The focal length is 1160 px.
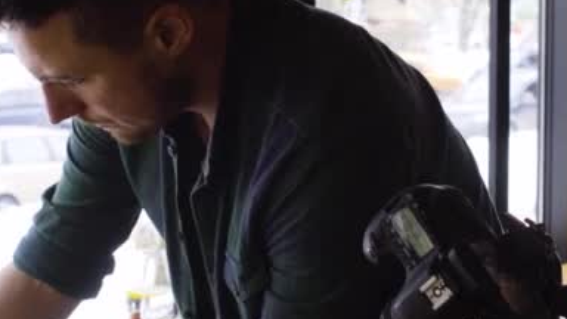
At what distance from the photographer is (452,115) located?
10.8 ft

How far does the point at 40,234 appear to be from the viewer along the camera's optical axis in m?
1.66

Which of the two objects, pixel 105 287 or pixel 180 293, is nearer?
pixel 180 293

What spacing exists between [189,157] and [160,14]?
249 mm

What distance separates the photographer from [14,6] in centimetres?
124

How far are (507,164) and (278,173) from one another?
2286mm

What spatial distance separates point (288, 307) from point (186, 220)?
32 centimetres

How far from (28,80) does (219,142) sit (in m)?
1.08

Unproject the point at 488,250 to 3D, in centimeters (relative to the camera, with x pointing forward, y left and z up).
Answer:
(89, -16, -7)

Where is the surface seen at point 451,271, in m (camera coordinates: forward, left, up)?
(0.88, -0.13, -0.08)

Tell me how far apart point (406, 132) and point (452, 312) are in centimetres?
40

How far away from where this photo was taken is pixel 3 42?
89.8 inches

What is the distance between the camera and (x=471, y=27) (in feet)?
10.7

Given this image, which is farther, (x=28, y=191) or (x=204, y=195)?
(x=28, y=191)

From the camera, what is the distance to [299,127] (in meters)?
1.23

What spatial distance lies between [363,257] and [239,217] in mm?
212

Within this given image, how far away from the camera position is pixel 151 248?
2.45 m

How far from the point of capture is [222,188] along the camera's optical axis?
1.37m

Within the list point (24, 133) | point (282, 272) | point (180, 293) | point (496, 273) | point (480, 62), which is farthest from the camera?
point (480, 62)

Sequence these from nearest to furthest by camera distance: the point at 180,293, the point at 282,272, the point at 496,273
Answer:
the point at 496,273 < the point at 282,272 < the point at 180,293

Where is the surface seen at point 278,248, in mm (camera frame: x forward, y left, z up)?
(1223, 5, -94)

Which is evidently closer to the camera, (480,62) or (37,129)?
(37,129)

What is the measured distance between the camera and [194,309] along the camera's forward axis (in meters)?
1.51
